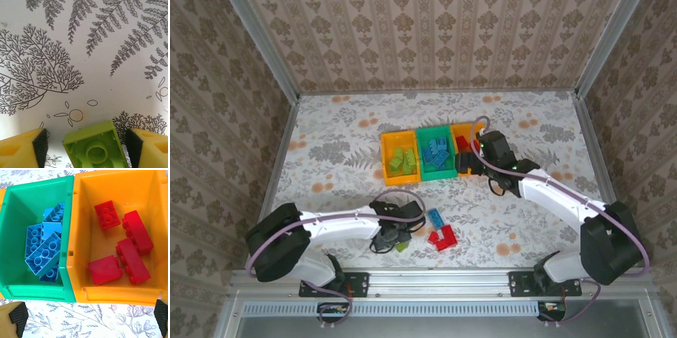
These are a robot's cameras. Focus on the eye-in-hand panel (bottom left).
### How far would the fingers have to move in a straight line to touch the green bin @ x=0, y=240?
18.1 centimeters

